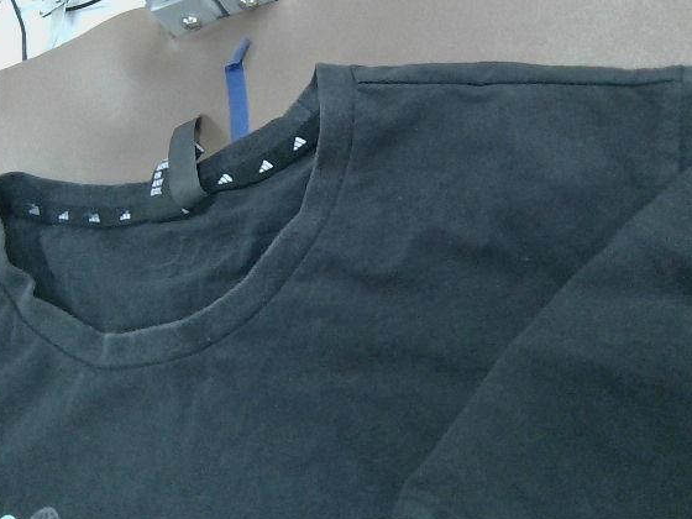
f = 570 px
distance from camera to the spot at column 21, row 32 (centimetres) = 52
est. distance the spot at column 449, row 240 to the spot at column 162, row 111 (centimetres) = 17
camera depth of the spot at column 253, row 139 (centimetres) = 27
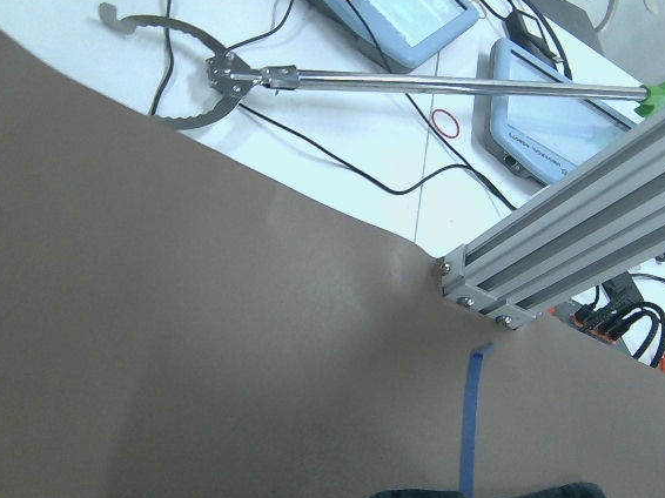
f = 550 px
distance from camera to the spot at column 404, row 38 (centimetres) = 65
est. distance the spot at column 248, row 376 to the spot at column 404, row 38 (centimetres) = 50
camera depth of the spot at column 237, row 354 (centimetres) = 28
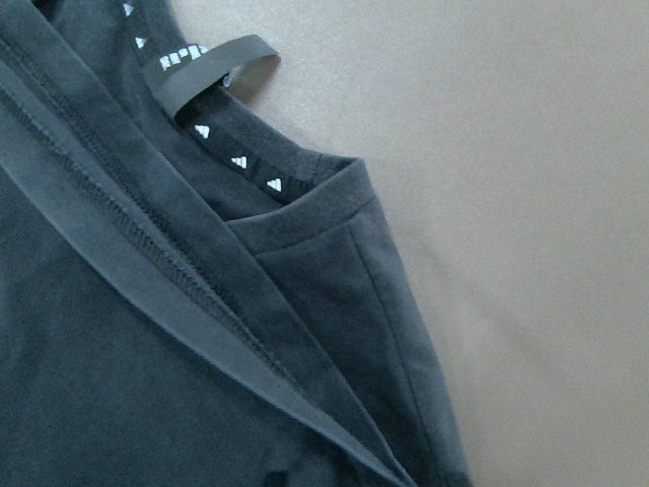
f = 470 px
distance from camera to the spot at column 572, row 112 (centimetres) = 19
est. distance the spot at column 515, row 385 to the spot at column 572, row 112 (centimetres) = 11
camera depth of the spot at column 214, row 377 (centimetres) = 17
